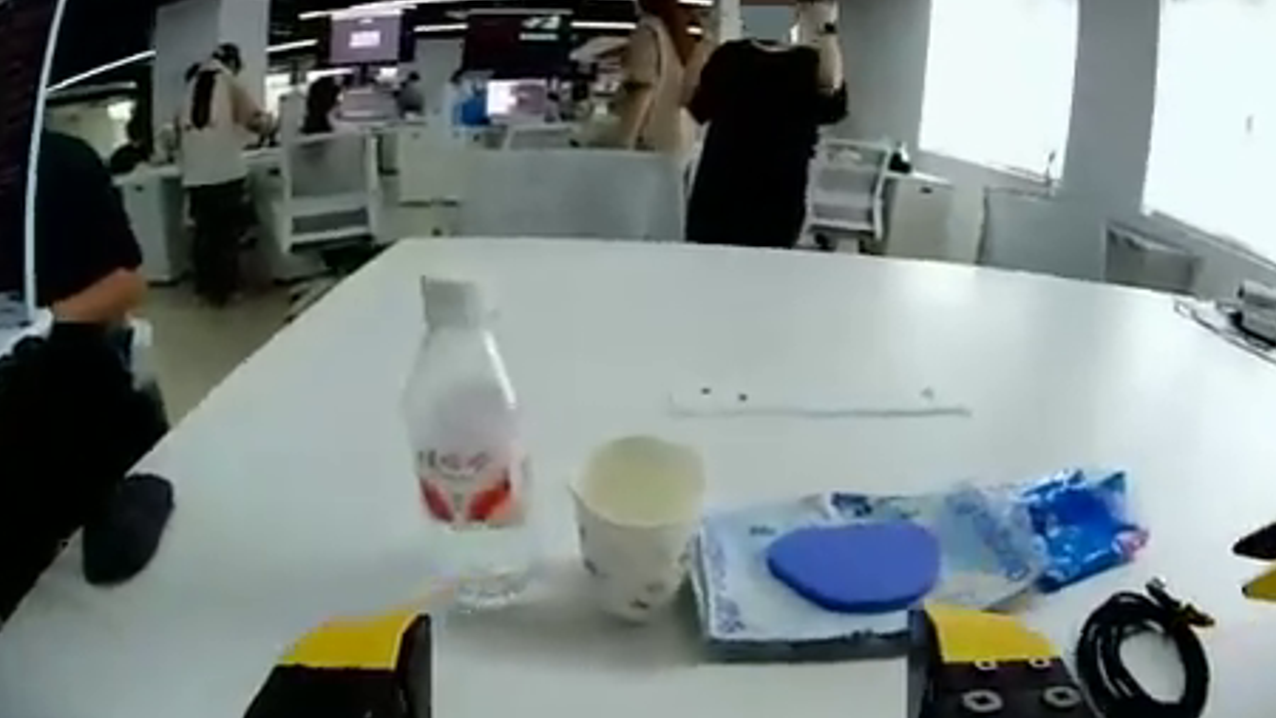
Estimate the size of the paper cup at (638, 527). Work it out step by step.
True size ≈ 9.6 cm
Opposite edges: (638, 438), (638, 620)
Size in pixels = 620 - 438 = 182 px
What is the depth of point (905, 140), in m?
4.46
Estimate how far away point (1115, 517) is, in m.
0.35
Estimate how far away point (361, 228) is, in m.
2.60
